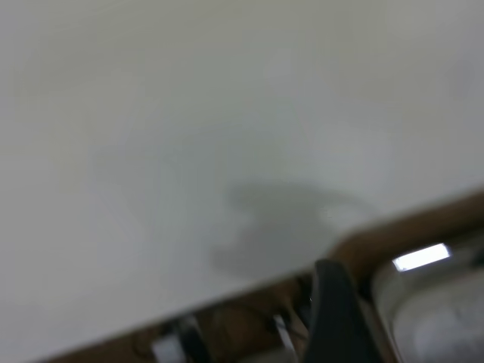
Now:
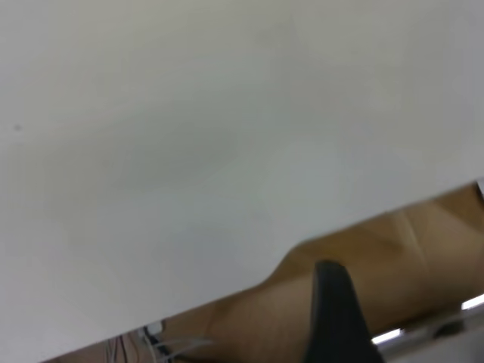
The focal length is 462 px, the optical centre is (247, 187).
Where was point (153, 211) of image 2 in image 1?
[218, 207]
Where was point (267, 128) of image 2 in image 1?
[318, 124]
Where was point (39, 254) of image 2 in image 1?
[127, 246]
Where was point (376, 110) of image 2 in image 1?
[427, 99]
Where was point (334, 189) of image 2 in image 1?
[384, 182]
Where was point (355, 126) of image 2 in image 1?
[406, 118]
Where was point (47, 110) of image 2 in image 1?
[114, 116]
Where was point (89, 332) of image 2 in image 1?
[176, 308]
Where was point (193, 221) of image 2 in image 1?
[254, 215]
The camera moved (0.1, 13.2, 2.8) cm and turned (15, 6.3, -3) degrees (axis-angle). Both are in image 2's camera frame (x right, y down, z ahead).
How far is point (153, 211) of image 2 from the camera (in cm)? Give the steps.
In image 1: (218, 207)
Lens distortion: small
Without the rotation = (218, 207) rotated by (-15, -6.3, 3) degrees = (159, 331)
Parallax in y = 331 - 211 = 120 px
Pixels from centre = 331 - 187 = 144 px
Depth = (focal length · move down - pixels from centre · move ahead) / parallax = (462 · 13.2 - 144 · 2.8) / 120 = (6098.4 - 403.2) / 120 = 5695.2 / 120 = 47.5 cm
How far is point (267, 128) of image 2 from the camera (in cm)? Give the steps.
In image 1: (318, 124)
Lens distortion: small
Without the rotation = (318, 124) rotated by (-15, -6.3, 3) degrees = (266, 248)
Parallax in y = 248 - 128 = 120 px
Pixels from centre = 248 - 187 = 61 px
Depth = (focal length · move down - pixels from centre · move ahead) / parallax = (462 · 13.2 - 61 · 2.8) / 120 = (6098.4 - 170.8) / 120 = 5927.6 / 120 = 49.4 cm
